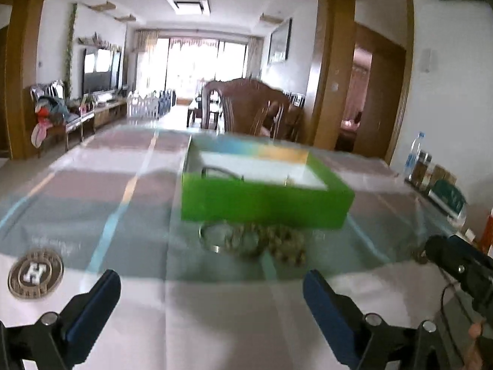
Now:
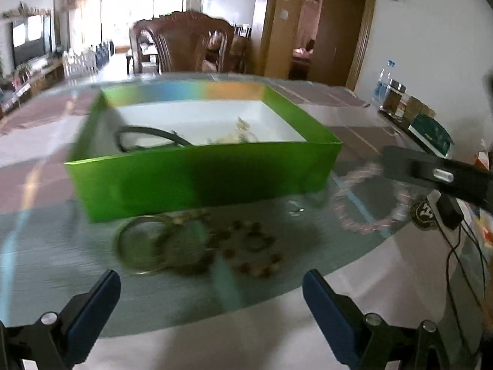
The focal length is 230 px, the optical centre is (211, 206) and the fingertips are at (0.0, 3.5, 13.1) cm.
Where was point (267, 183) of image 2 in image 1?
[302, 215]
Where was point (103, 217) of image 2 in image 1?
[190, 216]
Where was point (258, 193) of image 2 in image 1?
[295, 221]
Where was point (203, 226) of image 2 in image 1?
[257, 233]
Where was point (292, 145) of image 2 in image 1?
[321, 193]
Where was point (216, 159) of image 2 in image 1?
[270, 195]
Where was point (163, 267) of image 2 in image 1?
[230, 252]
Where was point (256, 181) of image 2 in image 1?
[295, 212]
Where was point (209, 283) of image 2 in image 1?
[258, 265]
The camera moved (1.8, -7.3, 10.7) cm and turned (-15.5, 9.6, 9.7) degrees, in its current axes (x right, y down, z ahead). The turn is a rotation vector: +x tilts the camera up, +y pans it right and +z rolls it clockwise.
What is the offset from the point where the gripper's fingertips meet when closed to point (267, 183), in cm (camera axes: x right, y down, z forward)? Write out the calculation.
Same point in image 1: (302, 215)
Lens distortion: small
Corrected for the turn = (302, 215) rotated by (15.5, -9.6, -9.7) degrees = (257, 141)
Disparity in y = 141 − 183 = -42 px
Pixels from centre = 141 − 206 = -65 px
Depth = (focal length × move down − pixels from centre × move ahead) ÷ disparity = (230 × (-7.3) − (-65) × 10.7) ÷ (-42) = (-1679 − (-695.5)) ÷ (-42) = -983.5 ÷ (-42) = 23.4 cm
Right of the camera ≈ 5.9 cm
Down from the camera ≈ -2.4 cm
Offset = (right, down, depth) − fingertips = (5.9, -2.4, 23.4) − (0.0, 3.5, 13.1) = (5.9, -5.9, 10.3) cm
Would closing now pinch that exact spot? no
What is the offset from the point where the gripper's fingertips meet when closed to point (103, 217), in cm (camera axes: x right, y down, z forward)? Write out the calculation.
Same point in image 1: (190, 216)
Lens distortion: small
Corrected for the turn = (190, 216) rotated by (15.5, -9.6, -9.7) degrees = (146, 159)
Disparity in y = 159 − 217 = -58 px
Pixels from centre = 159 − 206 = -47 px
Depth = (focal length × move down − pixels from centre × move ahead) ÷ disparity = (230 × (-7.3) − (-47) × 10.7) ÷ (-58) = (-1679 − (-502.9)) ÷ (-58) = -1176.1 ÷ (-58) = 20.3 cm
Right of the camera ≈ -10.3 cm
Down from the camera ≈ 1.1 cm
Offset = (right, down, depth) − fingertips = (-10.3, 1.1, 20.3) − (0.0, 3.5, 13.1) = (-10.3, -2.4, 7.2) cm
Would closing now pinch that exact spot? no
